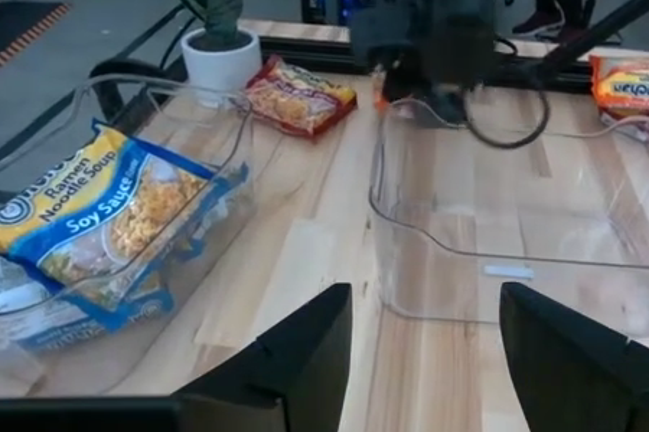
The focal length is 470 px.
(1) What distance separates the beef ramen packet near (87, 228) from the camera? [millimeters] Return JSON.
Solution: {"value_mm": 321}
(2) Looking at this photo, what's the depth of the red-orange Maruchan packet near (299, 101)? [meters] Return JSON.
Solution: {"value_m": 0.596}
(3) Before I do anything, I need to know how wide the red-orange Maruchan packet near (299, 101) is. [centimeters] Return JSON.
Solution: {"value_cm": 12.9}
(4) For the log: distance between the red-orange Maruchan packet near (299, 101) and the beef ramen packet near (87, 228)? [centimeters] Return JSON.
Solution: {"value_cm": 33.3}
